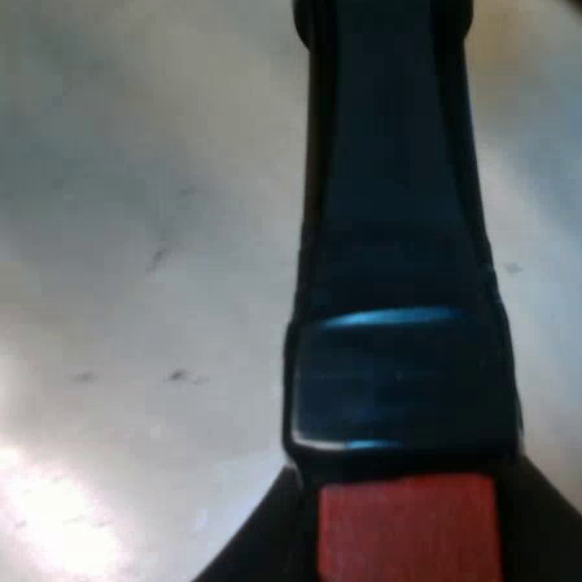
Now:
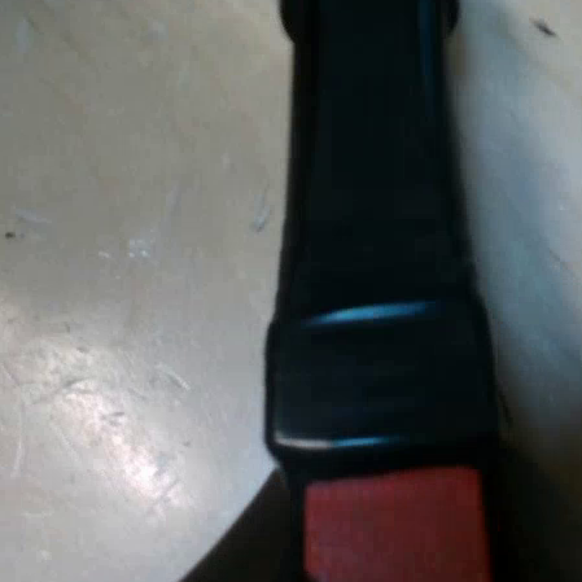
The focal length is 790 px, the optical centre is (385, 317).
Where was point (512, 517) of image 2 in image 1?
on the gripper
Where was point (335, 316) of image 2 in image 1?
moved
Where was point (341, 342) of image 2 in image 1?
moved
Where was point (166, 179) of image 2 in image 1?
hidden
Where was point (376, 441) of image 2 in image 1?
moved
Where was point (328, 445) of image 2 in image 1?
moved
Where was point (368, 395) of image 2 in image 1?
moved
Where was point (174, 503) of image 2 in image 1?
out of view
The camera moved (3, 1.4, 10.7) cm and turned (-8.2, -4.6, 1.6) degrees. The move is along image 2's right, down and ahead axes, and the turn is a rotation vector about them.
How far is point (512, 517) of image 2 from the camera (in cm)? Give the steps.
In image 1: it moves with the camera, so can't triangulate
Depth ≈ 8.4 cm
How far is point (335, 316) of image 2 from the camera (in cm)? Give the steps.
In image 1: it moved, so can't triangulate
Depth ≈ 9.0 cm
